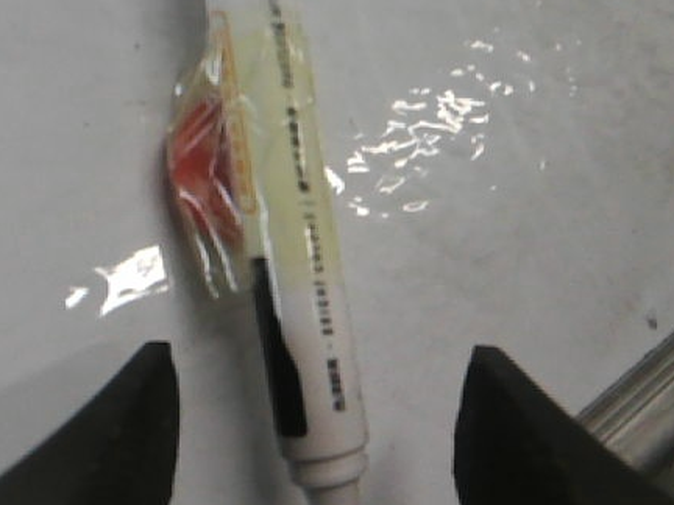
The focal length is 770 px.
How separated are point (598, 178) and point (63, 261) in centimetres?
13.3

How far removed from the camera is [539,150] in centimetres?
18.8

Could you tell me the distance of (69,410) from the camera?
0.130 meters

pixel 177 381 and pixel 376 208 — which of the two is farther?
pixel 376 208

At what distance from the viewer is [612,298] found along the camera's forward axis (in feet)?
0.645

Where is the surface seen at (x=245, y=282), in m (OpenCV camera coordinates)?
(-0.015, 0.005, 0.128)

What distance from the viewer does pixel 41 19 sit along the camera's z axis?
0.130 m

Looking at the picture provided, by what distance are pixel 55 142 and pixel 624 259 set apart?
0.142 meters

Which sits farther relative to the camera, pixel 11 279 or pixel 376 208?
pixel 376 208

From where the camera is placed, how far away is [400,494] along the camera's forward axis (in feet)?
0.531

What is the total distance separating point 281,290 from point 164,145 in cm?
4.0

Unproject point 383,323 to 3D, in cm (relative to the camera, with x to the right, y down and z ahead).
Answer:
(1.0, 1.5, 16.2)

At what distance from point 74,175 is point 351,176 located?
0.057 metres

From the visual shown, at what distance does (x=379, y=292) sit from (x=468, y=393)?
54 mm

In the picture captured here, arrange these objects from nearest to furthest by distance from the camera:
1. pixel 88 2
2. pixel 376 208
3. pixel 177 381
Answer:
pixel 177 381
pixel 88 2
pixel 376 208

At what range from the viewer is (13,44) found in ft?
0.420

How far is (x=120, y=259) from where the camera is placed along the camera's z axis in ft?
0.444

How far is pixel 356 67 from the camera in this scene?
0.535 feet

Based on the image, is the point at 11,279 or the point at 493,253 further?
the point at 493,253

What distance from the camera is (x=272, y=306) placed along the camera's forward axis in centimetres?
12.2

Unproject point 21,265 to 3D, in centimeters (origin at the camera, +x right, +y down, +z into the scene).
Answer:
(-5.2, 0.2, 12.7)

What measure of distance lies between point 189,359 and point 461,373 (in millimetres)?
62

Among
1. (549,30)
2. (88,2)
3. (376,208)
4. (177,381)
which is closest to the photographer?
(177,381)
